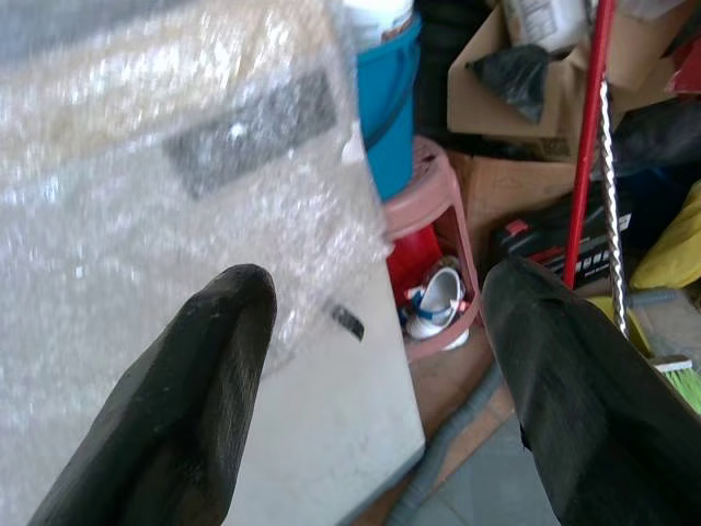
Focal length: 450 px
**I'd like the distance from the camera to point (30, 352). Give it in mm.**
About 297 mm from the camera.

**Quick one: depth of point (233, 232) in mm?**
Roughly 343 mm.

**distance from camera to point (452, 103) in mm?**
The depth is 838 mm.

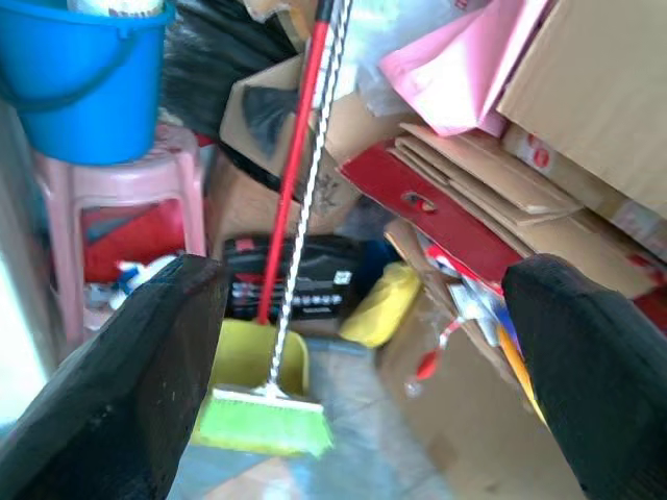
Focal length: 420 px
**I'd like the distance from the camera to point (522, 145). Give it in mm.**
About 593 mm from the camera.

**Quick one: depth of point (248, 66) in mm?**
Roughly 874 mm.

**distance from camera to point (136, 46) in mm?**
The depth is 605 mm.

